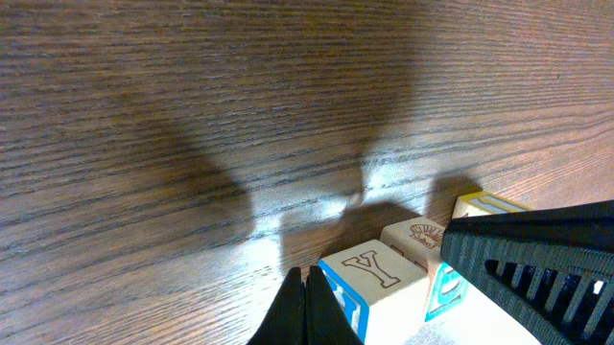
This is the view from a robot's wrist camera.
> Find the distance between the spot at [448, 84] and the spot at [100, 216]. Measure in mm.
Roughly 135 mm
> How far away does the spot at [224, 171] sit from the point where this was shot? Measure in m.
Roughly 0.092 m
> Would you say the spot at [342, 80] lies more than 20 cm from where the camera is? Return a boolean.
False
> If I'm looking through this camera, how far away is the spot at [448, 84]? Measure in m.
Roughly 0.134 m
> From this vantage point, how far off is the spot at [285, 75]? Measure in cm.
Roughly 9.2 cm
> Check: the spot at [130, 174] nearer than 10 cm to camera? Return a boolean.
True
